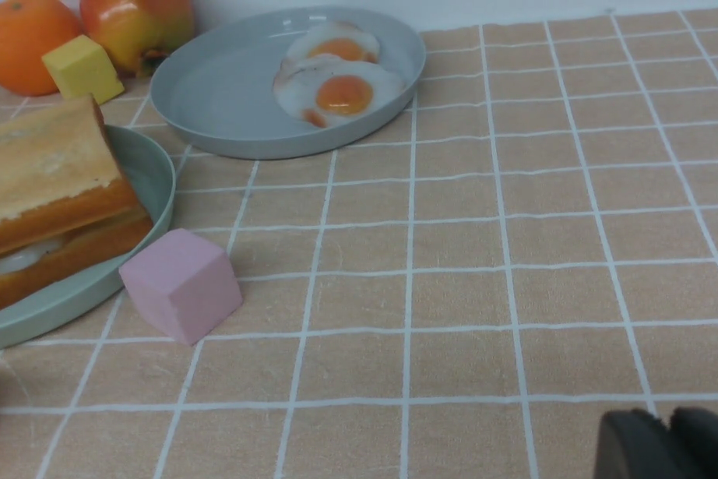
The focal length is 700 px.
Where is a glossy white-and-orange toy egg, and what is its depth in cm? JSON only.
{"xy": [330, 90], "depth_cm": 46.2}
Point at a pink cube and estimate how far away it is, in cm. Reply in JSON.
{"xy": [177, 275], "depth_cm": 30.9}
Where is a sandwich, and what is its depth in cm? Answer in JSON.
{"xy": [12, 207], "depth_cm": 33.8}
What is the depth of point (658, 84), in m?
0.446
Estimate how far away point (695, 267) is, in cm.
32.6
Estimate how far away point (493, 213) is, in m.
0.373
